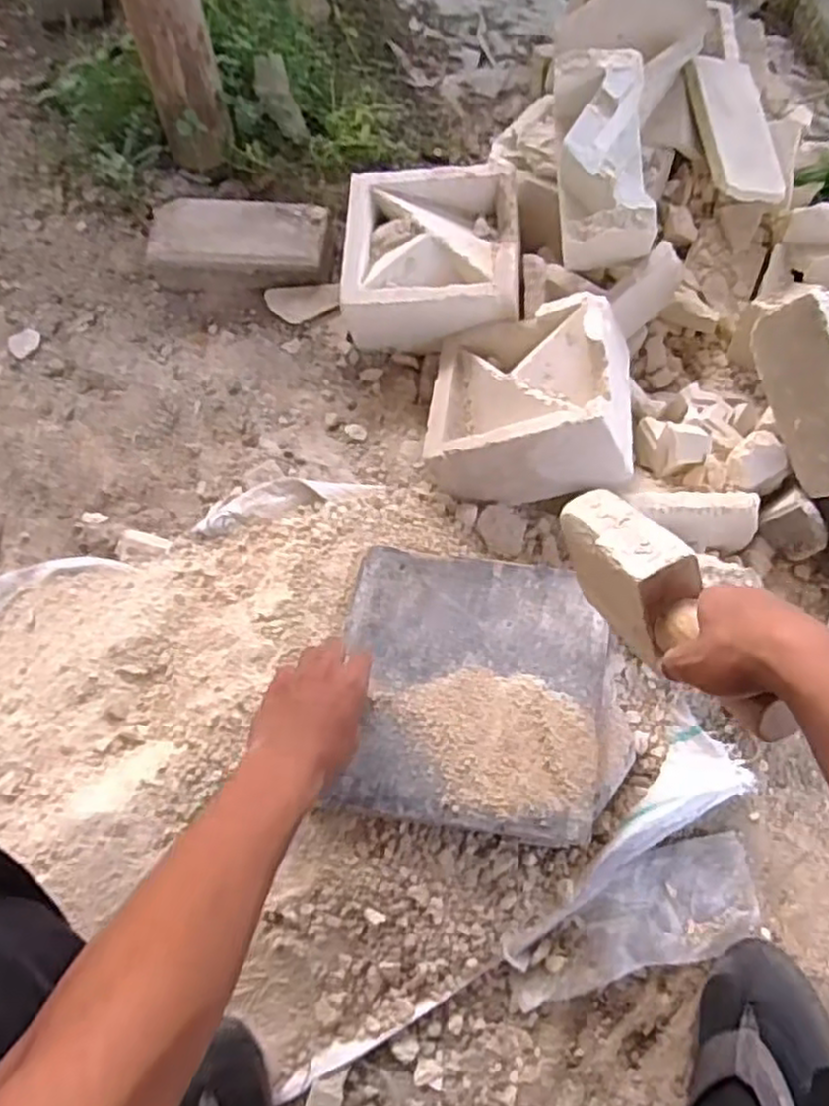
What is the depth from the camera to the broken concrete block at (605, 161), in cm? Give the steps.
Edges: (598, 48), (611, 267)
Physical size across the view ≈ 24.9 cm
Apparent size = √((611 − 598)² + (267 − 48)²) = 219 px
Focal length ≈ 730 px
Distance = focal length × physical size / apparent size = 730 × 24.9 / 219 = 83.0 cm
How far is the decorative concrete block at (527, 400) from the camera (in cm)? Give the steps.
Edges: (549, 303), (549, 499)
Physical size across the view ≈ 21.7 cm
Apparent size = 499 − 303 = 196 px
Distance = focal length × physical size / apparent size = 730 × 21.7 / 196 = 80.8 cm
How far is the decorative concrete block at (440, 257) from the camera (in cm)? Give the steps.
Edges: (430, 167), (430, 352)
Physical size across the view ≈ 22.4 cm
Apparent size = 352 − 167 = 185 px
Distance = focal length × physical size / apparent size = 730 × 22.4 / 185 = 88.4 cm
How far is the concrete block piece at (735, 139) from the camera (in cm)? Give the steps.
Edges: (713, 57), (754, 203)
Physical size across the view ≈ 19.7 cm
Apparent size = √((754 − 713)² + (203 − 57)²) = 152 px
Distance = focal length × physical size / apparent size = 730 × 19.7 / 152 = 94.6 cm
